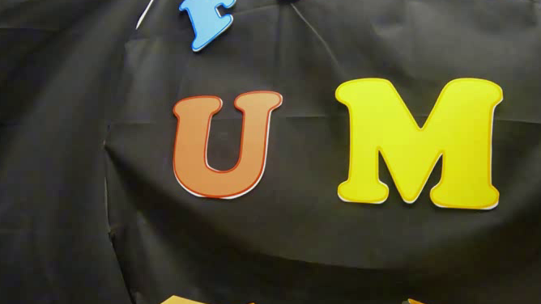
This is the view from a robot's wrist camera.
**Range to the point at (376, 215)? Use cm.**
46.8 cm

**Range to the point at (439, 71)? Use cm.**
41.3 cm

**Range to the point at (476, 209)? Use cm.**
37.4 cm

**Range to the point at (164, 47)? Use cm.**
72.5 cm

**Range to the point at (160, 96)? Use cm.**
70.9 cm

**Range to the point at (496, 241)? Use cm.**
35.0 cm

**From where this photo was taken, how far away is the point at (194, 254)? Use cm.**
64.8 cm

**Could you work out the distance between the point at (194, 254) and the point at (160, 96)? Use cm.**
50.8 cm

